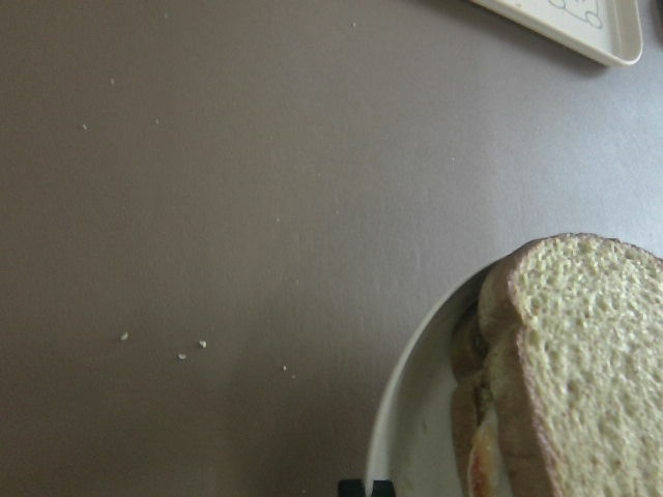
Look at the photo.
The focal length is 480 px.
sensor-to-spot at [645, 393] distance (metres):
0.159
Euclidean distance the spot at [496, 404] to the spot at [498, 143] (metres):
0.180
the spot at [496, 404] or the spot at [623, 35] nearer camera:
spot at [496, 404]
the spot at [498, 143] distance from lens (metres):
0.286
